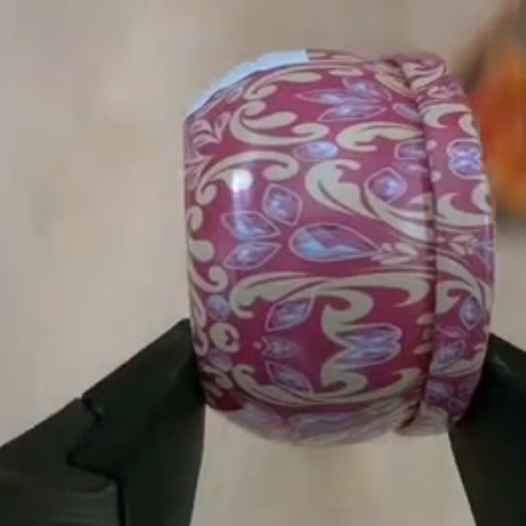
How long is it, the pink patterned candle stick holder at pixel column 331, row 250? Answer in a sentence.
Based on the photo, the length of the pink patterned candle stick holder at pixel column 331, row 250 is estimated at 6 centimeters.
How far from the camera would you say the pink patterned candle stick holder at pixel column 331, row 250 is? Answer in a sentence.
The distance between the lens and the pink patterned candle stick holder at pixel column 331, row 250 is 8 centimeters.
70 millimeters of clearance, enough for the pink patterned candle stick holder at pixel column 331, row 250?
yes
